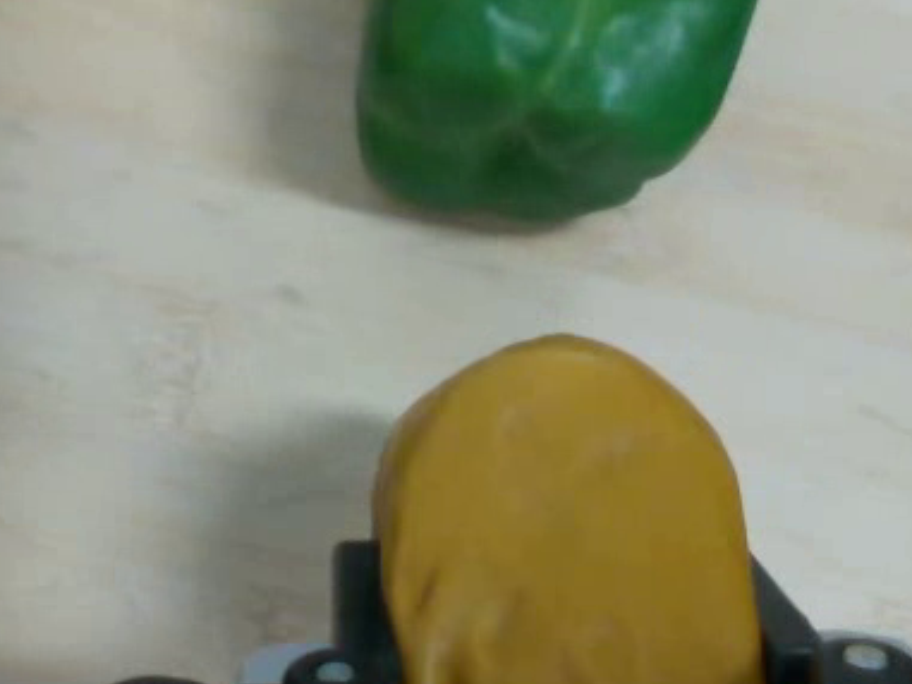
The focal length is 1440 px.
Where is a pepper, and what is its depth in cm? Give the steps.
Pixel: (558, 20)
Opposite edges: (362, 50), (740, 50)
Size in pixels = 740 − 362 = 378 px
Actual size ≈ 6.2 cm
Depth = focal length × actual size / size in pixels = 1440 × 6.2 / 378 = 23.6 cm
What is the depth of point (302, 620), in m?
0.247
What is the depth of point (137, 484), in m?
0.249
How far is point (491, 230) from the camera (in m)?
0.271
